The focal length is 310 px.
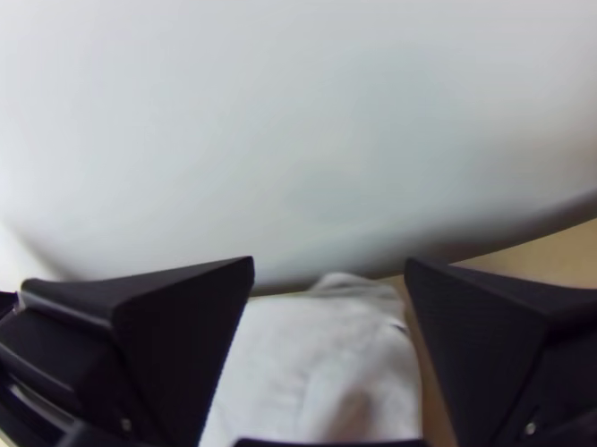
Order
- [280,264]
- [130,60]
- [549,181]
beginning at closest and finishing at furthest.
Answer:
[130,60]
[549,181]
[280,264]

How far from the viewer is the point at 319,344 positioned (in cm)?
21.7

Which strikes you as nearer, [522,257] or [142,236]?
[522,257]

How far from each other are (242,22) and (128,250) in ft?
0.91

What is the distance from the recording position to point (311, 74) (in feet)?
0.54

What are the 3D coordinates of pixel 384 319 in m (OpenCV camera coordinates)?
(0.060, 0.071, 0.208)

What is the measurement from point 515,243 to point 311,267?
0.670 feet

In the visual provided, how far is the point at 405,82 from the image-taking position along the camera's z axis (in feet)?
0.52

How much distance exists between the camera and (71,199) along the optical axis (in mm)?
271

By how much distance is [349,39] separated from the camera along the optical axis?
0.14m

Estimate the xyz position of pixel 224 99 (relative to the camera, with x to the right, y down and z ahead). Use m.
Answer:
(-0.049, -0.077, 0.180)

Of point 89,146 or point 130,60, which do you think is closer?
point 130,60

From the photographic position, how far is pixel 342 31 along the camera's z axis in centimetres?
14.2

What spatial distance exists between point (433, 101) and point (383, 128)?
0.121 feet

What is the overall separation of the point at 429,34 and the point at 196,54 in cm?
13.8

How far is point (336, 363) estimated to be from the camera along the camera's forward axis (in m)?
0.20

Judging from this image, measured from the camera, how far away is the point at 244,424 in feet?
0.63

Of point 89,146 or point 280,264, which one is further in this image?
point 280,264

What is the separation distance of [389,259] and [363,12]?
20.9 centimetres

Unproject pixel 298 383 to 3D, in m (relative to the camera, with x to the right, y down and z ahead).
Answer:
(-0.003, 0.116, 0.201)

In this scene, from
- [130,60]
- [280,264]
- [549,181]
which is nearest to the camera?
[130,60]

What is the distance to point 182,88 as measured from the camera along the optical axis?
17.6cm

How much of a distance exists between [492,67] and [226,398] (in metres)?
0.30
